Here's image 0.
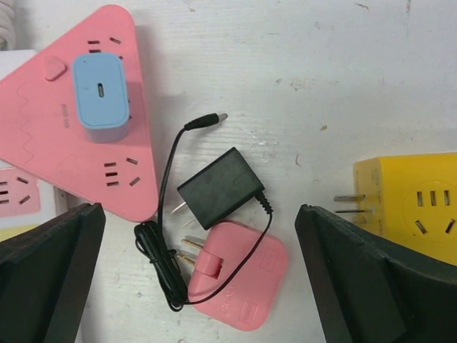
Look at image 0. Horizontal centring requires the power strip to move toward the right.
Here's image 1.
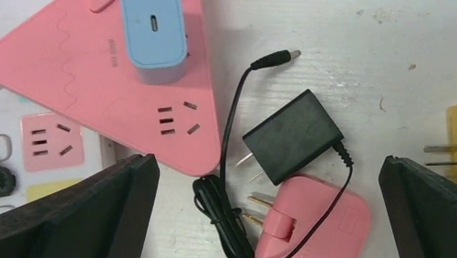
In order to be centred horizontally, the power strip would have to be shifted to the right.
